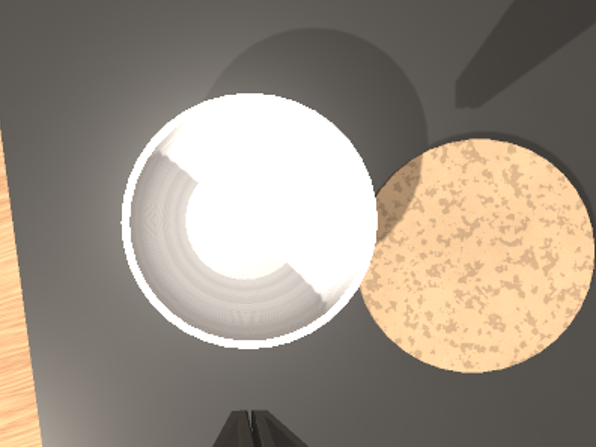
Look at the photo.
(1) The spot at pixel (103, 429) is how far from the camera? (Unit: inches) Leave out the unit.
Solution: 10.0
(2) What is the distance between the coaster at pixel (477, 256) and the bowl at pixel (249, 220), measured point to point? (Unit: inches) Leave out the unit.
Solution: 3.9
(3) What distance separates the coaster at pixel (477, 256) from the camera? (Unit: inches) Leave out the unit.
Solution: 10.6
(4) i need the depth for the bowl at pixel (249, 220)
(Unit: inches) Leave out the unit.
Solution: 10.1
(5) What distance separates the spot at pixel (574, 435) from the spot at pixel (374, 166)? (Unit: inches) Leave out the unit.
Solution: 5.9
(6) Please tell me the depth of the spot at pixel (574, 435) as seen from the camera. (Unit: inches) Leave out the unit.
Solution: 11.2
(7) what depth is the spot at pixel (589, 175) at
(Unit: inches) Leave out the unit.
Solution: 11.0
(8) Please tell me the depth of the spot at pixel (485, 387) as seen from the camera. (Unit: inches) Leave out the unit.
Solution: 10.9
